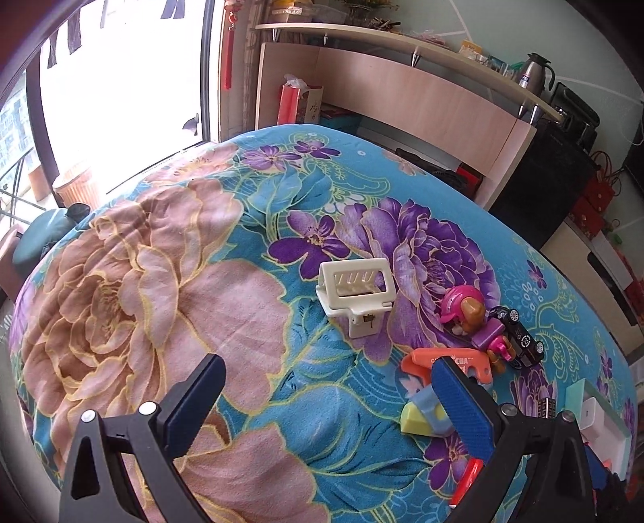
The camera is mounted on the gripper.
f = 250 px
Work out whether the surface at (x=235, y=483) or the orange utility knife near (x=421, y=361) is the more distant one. orange utility knife near (x=421, y=361)
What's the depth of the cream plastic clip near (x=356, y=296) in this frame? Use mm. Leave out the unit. 163
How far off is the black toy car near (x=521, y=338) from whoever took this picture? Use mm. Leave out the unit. 162
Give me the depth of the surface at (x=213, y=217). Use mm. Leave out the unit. 197
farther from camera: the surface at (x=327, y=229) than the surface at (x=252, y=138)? No.
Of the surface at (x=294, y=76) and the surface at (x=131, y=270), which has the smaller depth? surface at (x=131, y=270)
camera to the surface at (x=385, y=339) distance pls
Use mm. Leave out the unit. 173
